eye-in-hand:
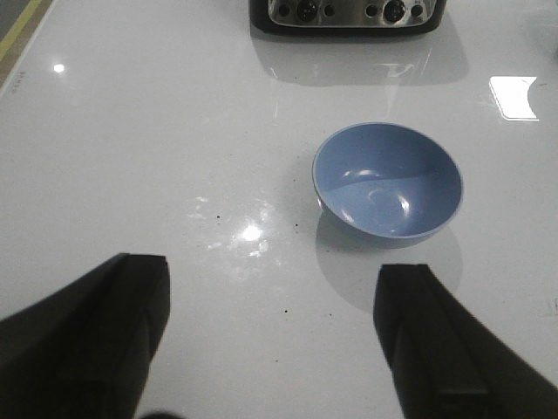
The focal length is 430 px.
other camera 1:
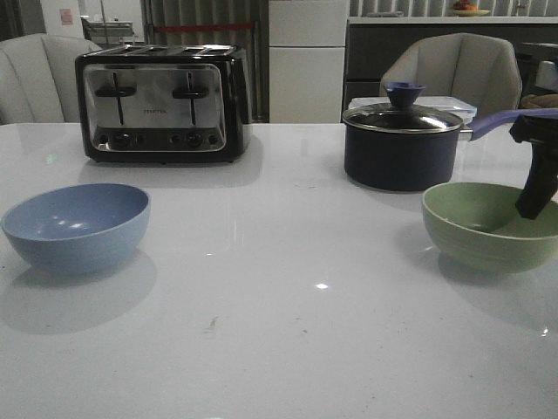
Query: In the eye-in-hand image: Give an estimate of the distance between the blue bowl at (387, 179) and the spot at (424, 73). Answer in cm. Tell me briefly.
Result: It comes to 19.6cm.
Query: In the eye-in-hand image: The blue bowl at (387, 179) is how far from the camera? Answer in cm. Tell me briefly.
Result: About 45.0cm.
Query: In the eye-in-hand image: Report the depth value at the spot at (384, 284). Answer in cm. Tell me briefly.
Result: The depth is 10.3cm.
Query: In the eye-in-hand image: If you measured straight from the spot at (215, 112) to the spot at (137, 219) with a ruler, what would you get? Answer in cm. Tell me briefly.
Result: About 16.6cm, straight-line.
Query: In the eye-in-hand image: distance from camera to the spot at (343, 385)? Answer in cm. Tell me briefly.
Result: Its depth is about 33.3cm.
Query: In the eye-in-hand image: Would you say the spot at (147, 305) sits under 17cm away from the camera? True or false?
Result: True.
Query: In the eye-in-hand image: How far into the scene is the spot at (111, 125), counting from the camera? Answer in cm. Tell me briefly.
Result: That's 50.3cm.
